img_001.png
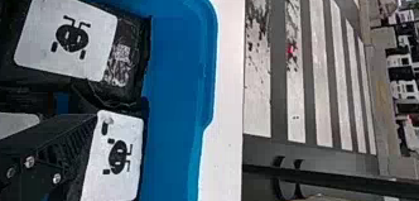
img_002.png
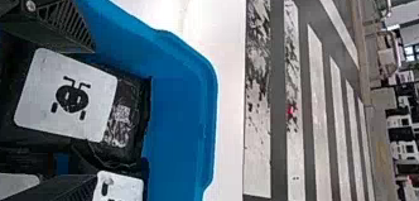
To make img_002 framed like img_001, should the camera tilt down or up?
down

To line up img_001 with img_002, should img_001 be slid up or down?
down

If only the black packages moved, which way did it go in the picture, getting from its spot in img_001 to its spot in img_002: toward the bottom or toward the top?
toward the bottom

